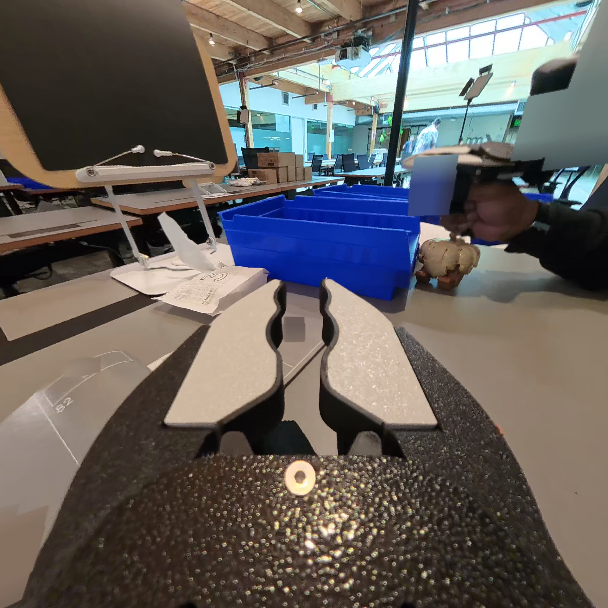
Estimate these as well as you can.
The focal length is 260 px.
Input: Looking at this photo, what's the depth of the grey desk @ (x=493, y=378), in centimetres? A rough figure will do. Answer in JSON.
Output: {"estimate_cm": 23}
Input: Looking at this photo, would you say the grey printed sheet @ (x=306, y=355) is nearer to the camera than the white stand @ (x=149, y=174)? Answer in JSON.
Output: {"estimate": true}
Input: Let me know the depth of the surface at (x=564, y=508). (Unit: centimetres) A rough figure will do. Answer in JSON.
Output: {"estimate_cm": 15}
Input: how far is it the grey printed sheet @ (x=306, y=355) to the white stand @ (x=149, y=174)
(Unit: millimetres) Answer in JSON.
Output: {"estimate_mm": 396}
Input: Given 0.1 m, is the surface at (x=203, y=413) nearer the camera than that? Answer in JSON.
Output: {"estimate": true}
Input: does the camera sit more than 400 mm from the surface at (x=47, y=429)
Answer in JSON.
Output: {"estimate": false}
